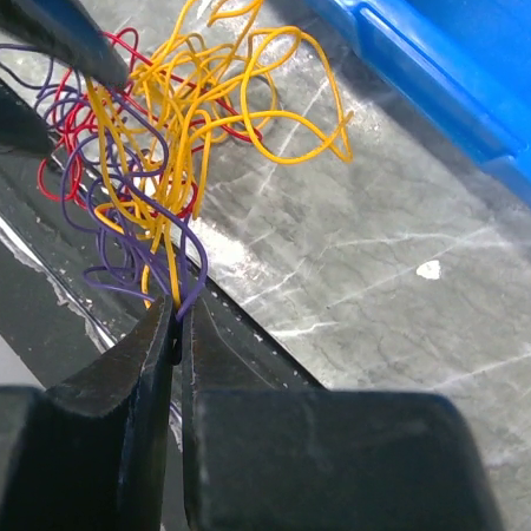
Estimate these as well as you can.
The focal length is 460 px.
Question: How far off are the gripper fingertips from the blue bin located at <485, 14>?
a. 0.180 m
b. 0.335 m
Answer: a.

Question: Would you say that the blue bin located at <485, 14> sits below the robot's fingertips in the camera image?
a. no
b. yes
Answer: a.

